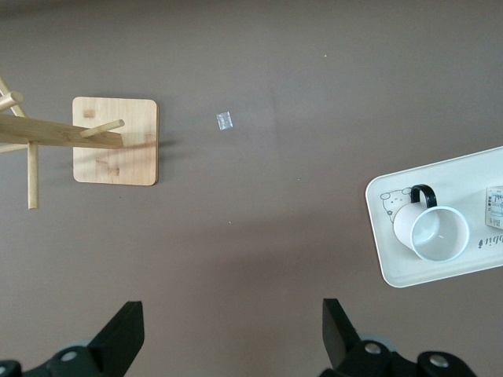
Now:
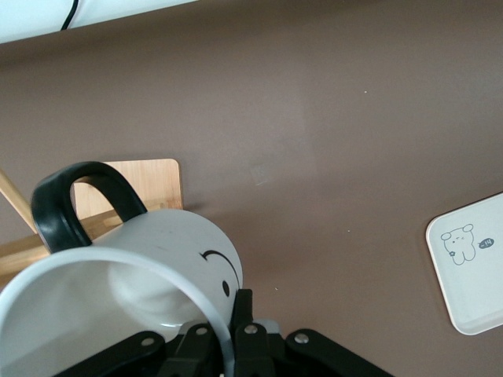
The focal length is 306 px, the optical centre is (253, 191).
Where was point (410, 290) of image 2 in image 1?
[347, 240]
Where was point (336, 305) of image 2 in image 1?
[279, 243]
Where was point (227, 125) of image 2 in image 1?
[201, 76]
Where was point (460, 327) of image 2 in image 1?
[390, 280]
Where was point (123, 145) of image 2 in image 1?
[114, 85]
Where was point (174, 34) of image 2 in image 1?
out of view
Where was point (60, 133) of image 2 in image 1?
[66, 70]
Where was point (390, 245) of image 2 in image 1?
[333, 197]
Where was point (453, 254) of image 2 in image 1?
[390, 213]
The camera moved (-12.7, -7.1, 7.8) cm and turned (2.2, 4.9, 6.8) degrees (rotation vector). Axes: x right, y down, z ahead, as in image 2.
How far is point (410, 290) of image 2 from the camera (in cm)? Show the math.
Match in image 1: (347, 240)
Lens distortion: small
With the camera's turn undone = (347, 240) rotated by (-2.2, -4.9, -6.8) degrees = (325, 241)
Parallax in x = 325 - 410 = -85 px
Pixels from centre = 325 - 253 = 72 px
Depth = (focal length · move right - pixels from centre · move ahead) / parallax = (306 · (-12.7) - 72 · 7.8) / (-85) = (-3886.2 - 561.6) / (-85) = -4447.8 / (-85) = 52.3 cm
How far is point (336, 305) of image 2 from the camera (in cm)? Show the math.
Match in image 1: (279, 243)
Lens distortion: small
With the camera's turn undone = (279, 243) rotated by (-2.2, -4.9, -6.8) degrees = (260, 253)
Parallax in x = 260 - 336 = -76 px
Pixels from centre = 260 - 253 = 7 px
Depth = (focal length · move right - pixels from centre · move ahead) / parallax = (306 · (-12.7) - 7 · 7.8) / (-76) = (-3886.2 - 54.6) / (-76) = -3940.8 / (-76) = 51.9 cm
